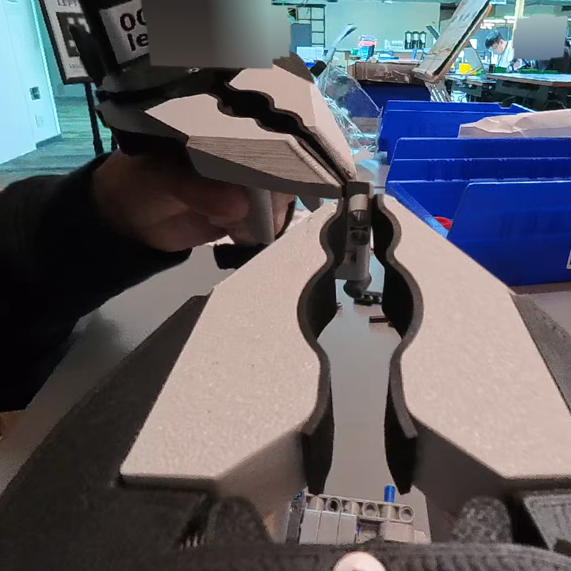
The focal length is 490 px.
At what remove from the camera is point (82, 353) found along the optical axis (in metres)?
0.37

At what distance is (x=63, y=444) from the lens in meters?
0.07

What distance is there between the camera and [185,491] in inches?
2.66

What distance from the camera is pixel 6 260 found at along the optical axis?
333mm

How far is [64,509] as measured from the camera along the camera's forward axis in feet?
0.22

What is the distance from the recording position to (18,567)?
6.3cm

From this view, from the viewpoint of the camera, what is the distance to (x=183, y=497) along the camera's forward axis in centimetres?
6.6

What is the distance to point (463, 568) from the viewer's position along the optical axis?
0.05m
